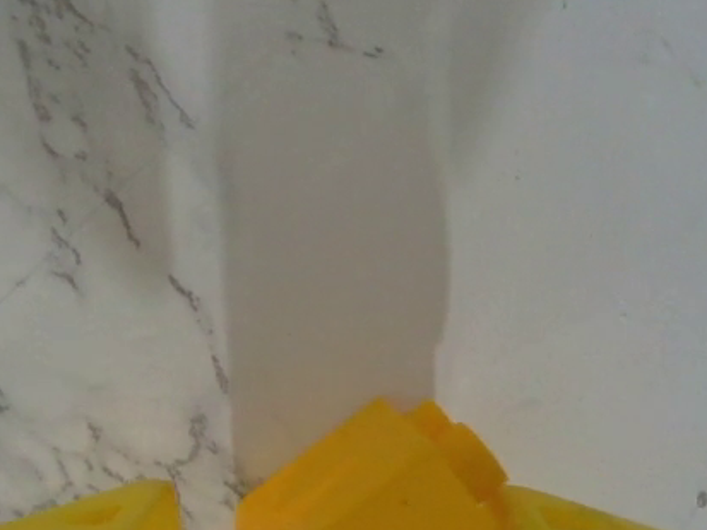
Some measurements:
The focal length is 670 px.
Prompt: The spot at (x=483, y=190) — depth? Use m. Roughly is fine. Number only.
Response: 0.11

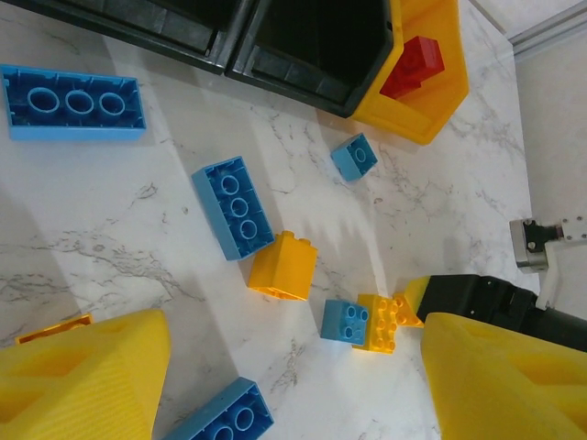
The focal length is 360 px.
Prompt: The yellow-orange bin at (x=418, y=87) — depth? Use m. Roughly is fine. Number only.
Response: 0.39

